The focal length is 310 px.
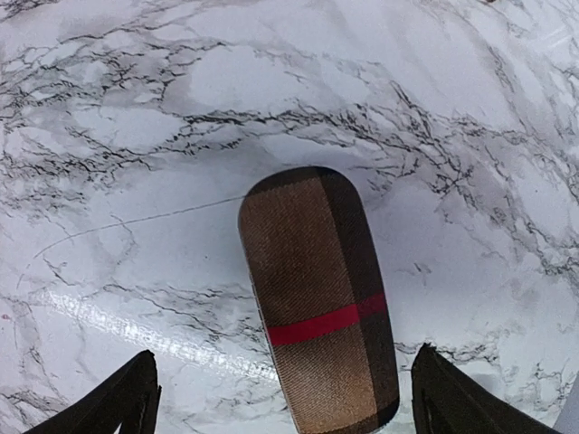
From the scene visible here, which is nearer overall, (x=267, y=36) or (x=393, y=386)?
(x=393, y=386)

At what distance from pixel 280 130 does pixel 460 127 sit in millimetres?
119

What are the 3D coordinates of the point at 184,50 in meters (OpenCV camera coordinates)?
(-0.059, -0.100, 0.165)

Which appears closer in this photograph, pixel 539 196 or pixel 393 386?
pixel 393 386

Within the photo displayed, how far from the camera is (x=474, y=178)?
0.586 feet

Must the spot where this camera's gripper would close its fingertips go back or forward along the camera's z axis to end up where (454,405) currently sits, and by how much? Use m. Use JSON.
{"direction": "back", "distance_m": 0.028}

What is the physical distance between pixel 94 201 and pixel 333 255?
0.138 metres

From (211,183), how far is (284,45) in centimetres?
9.4

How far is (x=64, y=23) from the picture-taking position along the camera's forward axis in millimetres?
158

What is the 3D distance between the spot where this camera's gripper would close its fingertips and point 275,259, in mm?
57

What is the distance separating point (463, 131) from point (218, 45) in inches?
6.52

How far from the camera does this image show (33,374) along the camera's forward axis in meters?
0.155

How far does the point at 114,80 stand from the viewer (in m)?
0.162

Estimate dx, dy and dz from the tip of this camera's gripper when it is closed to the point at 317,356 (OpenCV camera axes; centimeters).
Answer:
(1.6, 1.6, 4.4)

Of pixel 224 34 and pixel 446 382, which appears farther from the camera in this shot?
pixel 224 34

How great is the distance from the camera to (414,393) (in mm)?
91

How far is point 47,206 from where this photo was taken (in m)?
0.158

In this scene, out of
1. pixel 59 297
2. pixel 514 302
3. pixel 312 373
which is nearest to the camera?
pixel 312 373

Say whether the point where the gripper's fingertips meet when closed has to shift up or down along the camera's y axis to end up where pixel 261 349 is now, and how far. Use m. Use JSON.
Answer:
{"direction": "down", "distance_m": 0.025}

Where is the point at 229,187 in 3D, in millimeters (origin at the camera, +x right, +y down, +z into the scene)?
(-28, -15, 167)

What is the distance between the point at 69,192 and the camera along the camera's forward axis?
0.160 meters

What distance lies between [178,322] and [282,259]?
0.249ft

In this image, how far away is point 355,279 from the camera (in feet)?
0.463

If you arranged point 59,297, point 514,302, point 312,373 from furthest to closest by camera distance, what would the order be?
point 514,302, point 59,297, point 312,373

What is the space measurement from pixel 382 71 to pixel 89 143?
185mm

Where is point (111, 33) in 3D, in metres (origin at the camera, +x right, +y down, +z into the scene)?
(-0.113, -0.120, 0.161)

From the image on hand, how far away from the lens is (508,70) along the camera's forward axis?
0.183 meters
